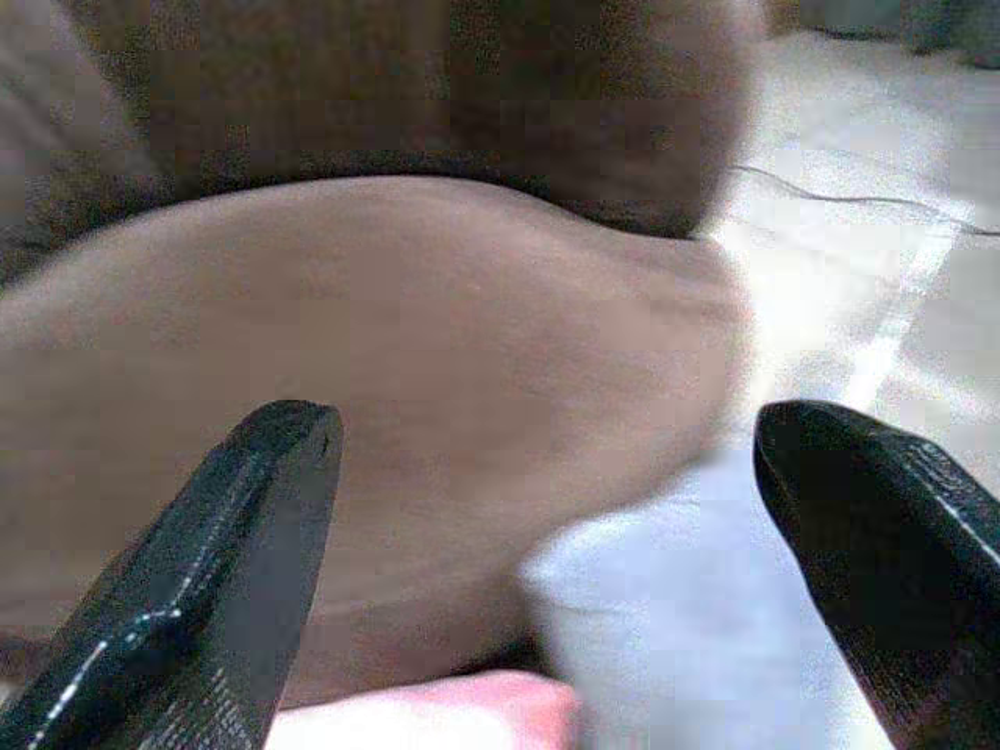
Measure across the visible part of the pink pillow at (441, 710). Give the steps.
Actual size ≈ 18.5 cm
Endpoints: (294, 710), (575, 710)
Apparent size = 575 − 294 = 281 px
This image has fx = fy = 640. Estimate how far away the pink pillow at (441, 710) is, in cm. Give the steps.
Distance from the camera = focal length × actual size ÷ apparent size = 640 × 18.5 ÷ 281 = 42.1 cm
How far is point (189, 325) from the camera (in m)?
0.45
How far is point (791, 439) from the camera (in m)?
0.09
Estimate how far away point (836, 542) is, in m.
0.08
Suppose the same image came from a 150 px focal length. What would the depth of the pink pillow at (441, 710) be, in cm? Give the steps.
Distance from the camera = focal length × actual size ÷ apparent size = 150 × 18.5 ÷ 281 = 9.9 cm
